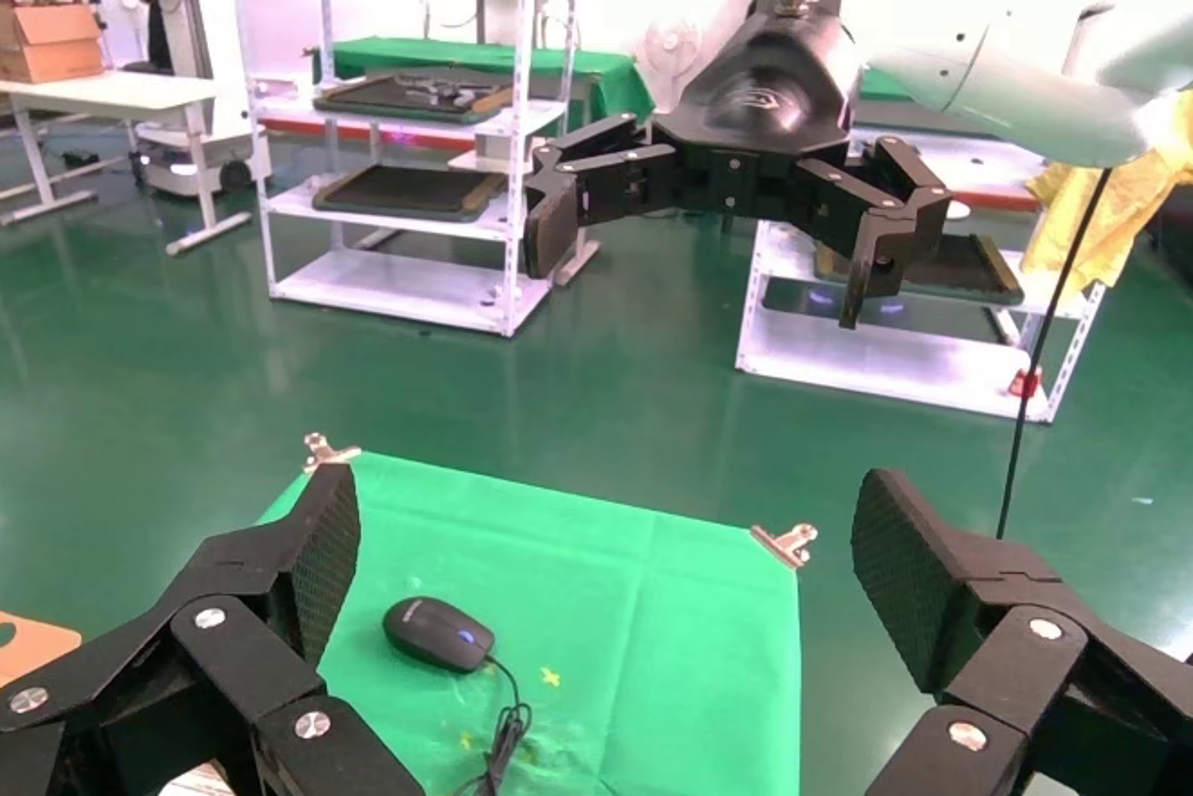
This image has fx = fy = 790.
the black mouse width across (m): 0.053
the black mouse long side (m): 0.096
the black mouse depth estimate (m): 0.698
